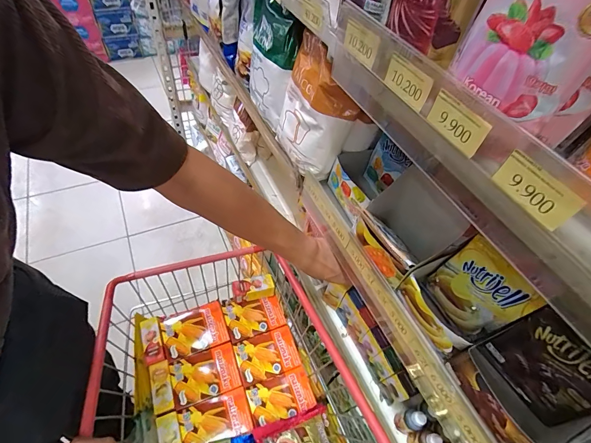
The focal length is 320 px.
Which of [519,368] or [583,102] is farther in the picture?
[519,368]

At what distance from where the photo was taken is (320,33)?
1.307 ft

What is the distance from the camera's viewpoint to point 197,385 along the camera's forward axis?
62.8cm

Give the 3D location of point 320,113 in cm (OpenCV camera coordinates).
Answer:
(3.5, -15.5, 46.2)

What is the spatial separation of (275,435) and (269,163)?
0.64 m

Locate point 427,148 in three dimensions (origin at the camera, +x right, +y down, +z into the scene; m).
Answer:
(0.117, -0.065, 0.291)

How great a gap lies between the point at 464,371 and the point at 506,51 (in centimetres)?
31.1

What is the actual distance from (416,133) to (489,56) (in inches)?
3.39

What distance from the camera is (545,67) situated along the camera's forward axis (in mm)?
196

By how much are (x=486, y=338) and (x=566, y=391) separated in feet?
0.27

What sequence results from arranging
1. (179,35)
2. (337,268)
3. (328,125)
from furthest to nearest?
(179,35)
(337,268)
(328,125)

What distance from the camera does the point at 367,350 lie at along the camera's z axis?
1.891 ft

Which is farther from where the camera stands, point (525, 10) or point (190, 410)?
point (190, 410)

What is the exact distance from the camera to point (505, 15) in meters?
0.20

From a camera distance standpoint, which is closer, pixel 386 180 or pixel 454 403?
pixel 454 403

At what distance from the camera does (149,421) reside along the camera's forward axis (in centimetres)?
59.2

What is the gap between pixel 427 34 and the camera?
0.25 m

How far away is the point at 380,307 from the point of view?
1.470ft

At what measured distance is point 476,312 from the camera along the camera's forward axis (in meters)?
0.41

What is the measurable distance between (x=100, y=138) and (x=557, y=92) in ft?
1.08

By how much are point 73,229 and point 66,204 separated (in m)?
0.14

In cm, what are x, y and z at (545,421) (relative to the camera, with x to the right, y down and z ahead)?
(28.3, 22.6, 37.5)

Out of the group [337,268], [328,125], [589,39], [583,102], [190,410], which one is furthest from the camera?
[190,410]
